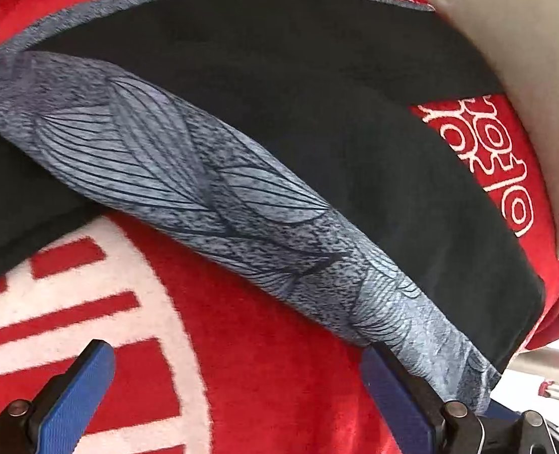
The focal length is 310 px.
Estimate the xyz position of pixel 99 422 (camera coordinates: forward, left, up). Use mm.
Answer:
(110, 85, -94)

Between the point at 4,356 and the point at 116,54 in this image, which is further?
the point at 116,54

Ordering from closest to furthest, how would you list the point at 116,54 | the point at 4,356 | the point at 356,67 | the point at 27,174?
1. the point at 4,356
2. the point at 27,174
3. the point at 116,54
4. the point at 356,67

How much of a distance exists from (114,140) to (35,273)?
0.080 meters

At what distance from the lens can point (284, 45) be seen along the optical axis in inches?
7.59

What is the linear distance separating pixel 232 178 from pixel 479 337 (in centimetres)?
19.4

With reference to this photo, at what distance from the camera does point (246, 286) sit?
0.478 ft

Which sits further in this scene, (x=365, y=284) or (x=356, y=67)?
(x=356, y=67)

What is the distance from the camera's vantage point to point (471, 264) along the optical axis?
18.0 centimetres

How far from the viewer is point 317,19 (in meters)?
0.213

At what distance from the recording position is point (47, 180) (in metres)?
0.131

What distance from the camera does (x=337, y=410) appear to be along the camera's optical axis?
0.473ft

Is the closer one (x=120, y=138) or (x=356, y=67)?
(x=120, y=138)

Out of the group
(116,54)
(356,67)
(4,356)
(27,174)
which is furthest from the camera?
(356,67)

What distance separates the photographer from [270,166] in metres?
0.126

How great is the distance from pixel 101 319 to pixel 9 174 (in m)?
0.102

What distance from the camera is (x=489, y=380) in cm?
17.4

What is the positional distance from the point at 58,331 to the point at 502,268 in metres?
0.285

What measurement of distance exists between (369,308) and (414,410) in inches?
3.01

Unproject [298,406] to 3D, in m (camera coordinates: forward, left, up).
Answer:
(0.140, -0.012, -0.091)

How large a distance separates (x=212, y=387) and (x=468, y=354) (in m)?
0.169

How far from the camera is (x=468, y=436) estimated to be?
5.2cm

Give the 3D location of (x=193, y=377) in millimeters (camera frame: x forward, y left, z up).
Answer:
(129, 39, -70)
